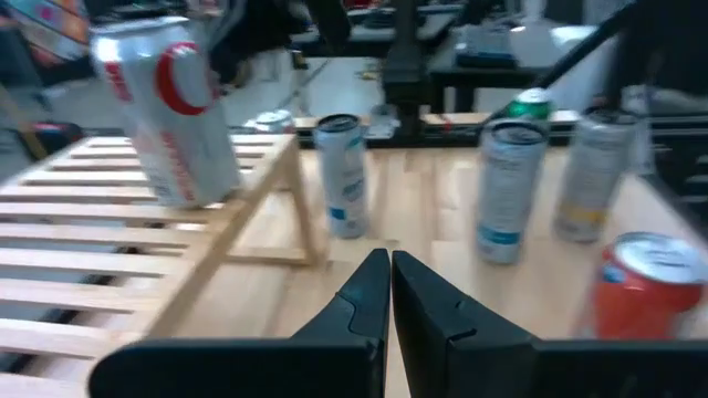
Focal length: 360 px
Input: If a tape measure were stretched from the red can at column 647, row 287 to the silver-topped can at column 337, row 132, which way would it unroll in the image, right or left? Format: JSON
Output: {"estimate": "left"}
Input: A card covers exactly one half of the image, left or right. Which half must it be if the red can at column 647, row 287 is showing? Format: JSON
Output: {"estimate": "left"}
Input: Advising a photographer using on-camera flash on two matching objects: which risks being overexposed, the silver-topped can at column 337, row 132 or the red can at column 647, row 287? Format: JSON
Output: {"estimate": "the red can"}
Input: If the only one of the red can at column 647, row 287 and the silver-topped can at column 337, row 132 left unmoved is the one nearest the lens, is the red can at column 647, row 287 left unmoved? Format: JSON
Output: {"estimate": "yes"}
